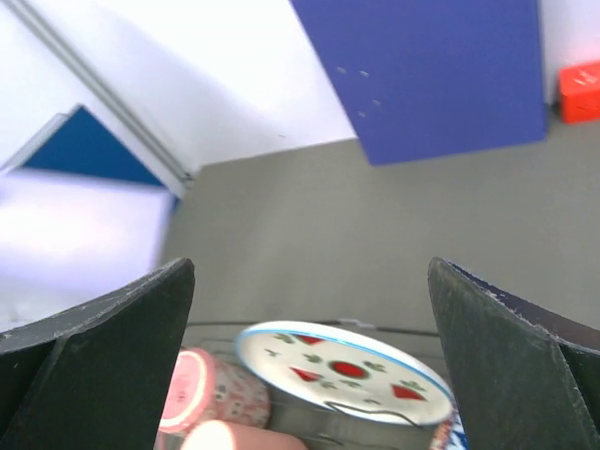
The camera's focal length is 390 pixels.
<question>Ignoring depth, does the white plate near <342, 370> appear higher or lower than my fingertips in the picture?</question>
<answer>lower</answer>
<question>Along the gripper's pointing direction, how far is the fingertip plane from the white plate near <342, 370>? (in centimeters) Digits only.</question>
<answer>4.4</answer>
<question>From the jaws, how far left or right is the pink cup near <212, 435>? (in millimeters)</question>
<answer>left 92</answer>
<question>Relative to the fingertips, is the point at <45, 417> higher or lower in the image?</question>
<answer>lower</answer>
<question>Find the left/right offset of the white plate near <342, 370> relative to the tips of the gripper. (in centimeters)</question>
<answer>right 2.4</answer>
